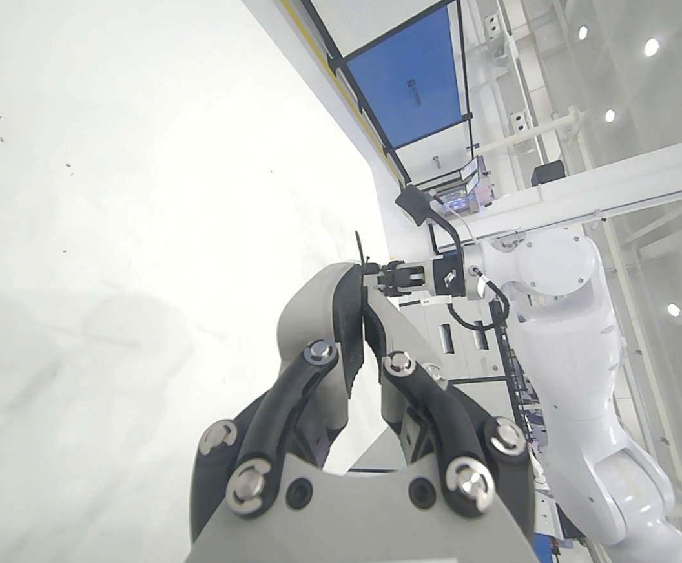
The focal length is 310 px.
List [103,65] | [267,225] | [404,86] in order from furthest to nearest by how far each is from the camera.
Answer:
[404,86], [267,225], [103,65]

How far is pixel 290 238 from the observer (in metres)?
0.357

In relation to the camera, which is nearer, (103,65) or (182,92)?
(103,65)

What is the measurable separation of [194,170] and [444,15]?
2.631 metres

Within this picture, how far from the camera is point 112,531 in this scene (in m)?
0.150

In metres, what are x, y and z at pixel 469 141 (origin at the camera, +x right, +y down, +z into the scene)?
(1.550, -1.678, 3.386)

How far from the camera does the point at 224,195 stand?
0.275m

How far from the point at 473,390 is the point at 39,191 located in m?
1.302

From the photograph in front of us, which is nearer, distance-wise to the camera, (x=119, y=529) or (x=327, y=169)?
(x=119, y=529)

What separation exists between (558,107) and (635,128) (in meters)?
1.317

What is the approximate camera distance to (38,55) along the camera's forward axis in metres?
0.170

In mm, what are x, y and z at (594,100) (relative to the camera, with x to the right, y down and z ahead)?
(3727, -2671, 4002)

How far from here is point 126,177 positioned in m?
0.201

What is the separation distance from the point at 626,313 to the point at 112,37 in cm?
596.6

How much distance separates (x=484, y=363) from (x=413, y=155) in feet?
10.114

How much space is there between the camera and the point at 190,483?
18.9 centimetres

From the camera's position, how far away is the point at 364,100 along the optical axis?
267.1cm

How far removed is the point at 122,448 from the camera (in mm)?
164

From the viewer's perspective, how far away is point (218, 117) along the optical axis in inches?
11.42

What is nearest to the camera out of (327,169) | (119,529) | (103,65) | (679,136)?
(119,529)

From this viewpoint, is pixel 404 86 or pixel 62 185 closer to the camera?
pixel 62 185

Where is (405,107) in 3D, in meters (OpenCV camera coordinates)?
(0.631, -1.683, 2.793)

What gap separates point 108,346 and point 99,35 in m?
0.203
